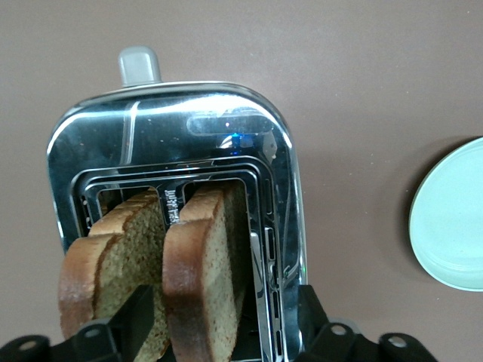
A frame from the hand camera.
Input: The bread slice @ column 106, row 264 sideways from the fingers: how far? Round it.
Output: 6 centimeters left
Input: Is the toaster @ column 168, row 137 left or right of the robot hand?
Output: left
Input: Gripper vs the bread slice @ column 106, row 264 in the camera picture: move up or move down to point straight at it?
Output: up
